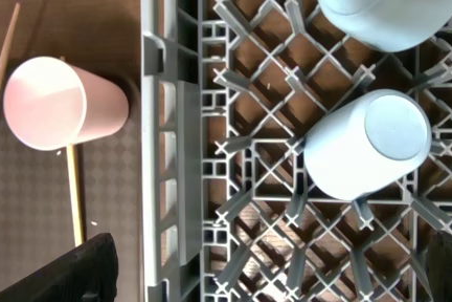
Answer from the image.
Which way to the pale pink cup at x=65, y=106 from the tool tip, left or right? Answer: Left
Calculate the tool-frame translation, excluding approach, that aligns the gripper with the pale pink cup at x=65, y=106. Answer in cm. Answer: 20.8 centimetres left and 3.9 centimetres down
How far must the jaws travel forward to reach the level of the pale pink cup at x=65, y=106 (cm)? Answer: ~24.1 centimetres
